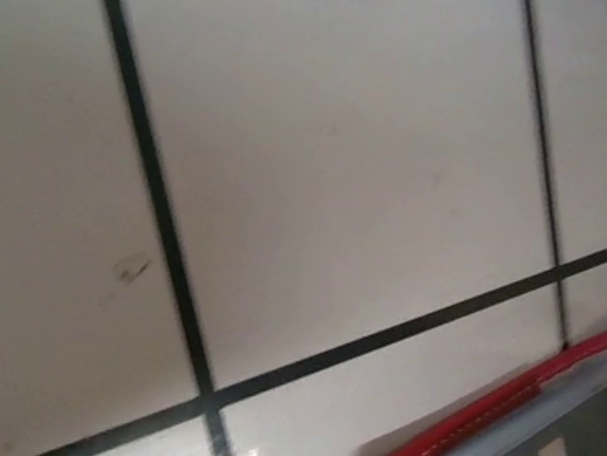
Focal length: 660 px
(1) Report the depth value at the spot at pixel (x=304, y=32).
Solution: About 137mm.
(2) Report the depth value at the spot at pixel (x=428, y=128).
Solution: About 152mm.
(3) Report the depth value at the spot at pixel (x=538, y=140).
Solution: About 167mm.
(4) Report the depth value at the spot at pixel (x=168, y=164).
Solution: About 125mm.
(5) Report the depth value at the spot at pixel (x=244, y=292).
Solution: About 132mm.
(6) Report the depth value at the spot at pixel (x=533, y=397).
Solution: About 167mm.
